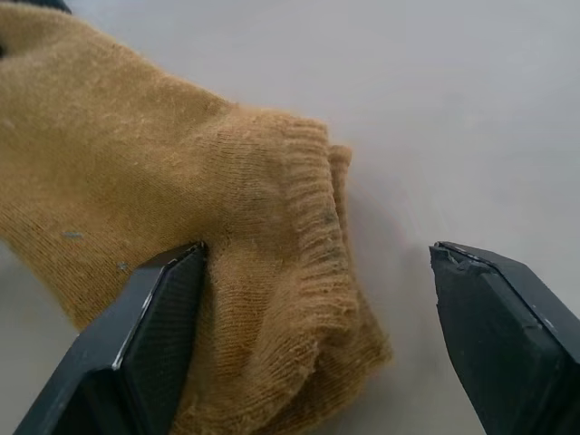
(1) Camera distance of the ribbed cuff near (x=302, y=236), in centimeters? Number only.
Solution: 9.0
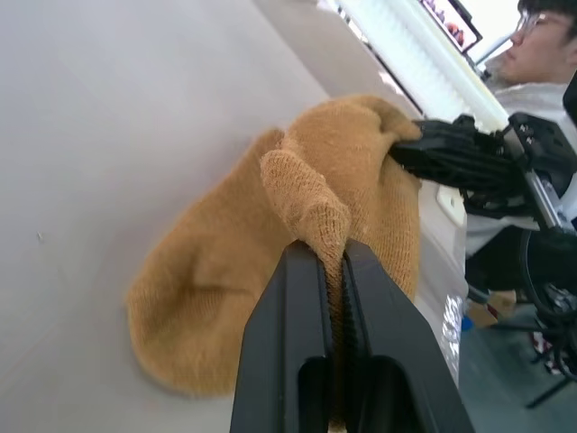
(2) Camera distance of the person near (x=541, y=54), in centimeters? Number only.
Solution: 84.6
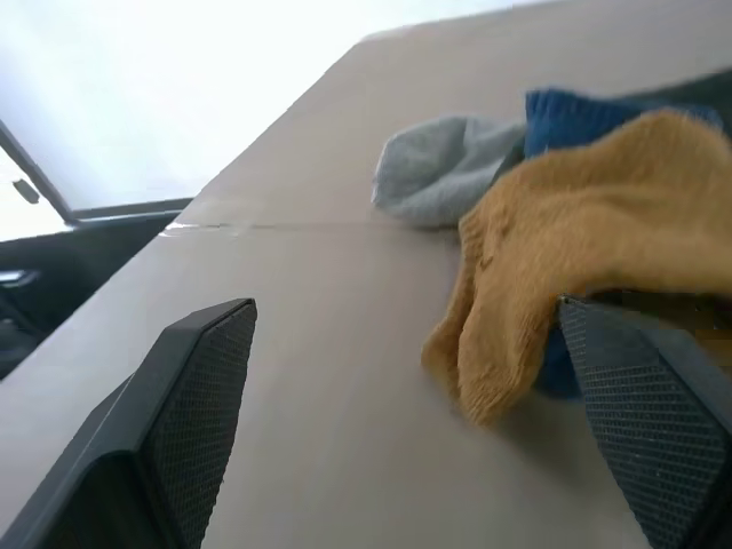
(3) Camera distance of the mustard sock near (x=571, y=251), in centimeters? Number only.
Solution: 11.3
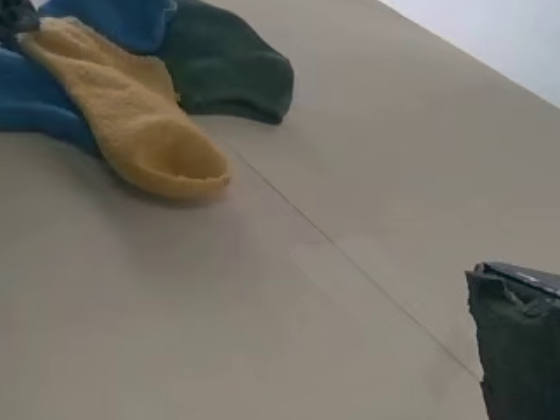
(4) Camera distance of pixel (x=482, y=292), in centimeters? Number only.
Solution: 10.2
